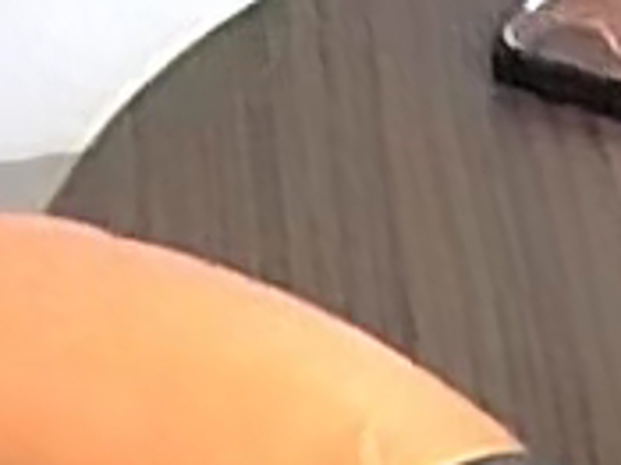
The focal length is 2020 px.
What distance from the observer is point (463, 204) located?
0.526 m

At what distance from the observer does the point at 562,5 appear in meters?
0.527

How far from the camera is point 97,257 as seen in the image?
0.366 metres

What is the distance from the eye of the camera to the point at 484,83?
528 mm

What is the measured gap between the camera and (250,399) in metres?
0.314

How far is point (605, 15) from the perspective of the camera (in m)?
0.521
